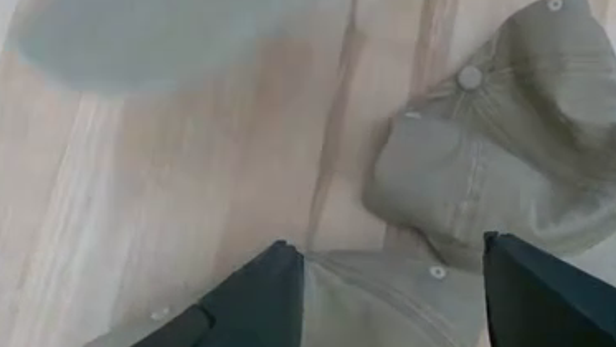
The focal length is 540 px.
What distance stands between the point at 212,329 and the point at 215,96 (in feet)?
0.857

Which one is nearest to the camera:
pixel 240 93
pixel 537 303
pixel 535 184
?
pixel 537 303

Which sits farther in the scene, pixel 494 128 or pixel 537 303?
pixel 494 128

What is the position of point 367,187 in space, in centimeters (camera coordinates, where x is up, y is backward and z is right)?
(-0.8, -31.2, 3.5)

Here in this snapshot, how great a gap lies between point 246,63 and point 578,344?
0.280m

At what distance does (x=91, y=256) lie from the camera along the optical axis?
29.4cm

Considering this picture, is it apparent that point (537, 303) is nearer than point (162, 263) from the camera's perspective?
Yes

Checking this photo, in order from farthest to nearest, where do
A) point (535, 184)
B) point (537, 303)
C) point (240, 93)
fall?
1. point (240, 93)
2. point (535, 184)
3. point (537, 303)

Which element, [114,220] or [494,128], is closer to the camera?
[114,220]

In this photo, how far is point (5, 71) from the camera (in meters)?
0.301

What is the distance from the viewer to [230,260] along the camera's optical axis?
0.305 metres

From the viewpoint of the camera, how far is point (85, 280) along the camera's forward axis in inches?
11.46

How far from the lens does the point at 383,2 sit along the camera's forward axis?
34.7 centimetres

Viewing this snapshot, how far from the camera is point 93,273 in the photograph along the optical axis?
0.292 meters

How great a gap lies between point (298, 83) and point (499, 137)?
0.131 metres

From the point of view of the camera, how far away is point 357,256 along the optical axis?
0.921 ft

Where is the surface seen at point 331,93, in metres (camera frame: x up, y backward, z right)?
(0.050, -0.331, 0.015)

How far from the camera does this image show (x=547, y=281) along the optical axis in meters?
0.079

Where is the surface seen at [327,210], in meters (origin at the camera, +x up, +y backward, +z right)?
(-0.022, -0.319, 0.012)

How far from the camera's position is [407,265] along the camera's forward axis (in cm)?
28.0

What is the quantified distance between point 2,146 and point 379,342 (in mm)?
223

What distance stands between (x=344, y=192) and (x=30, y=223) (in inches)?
6.77
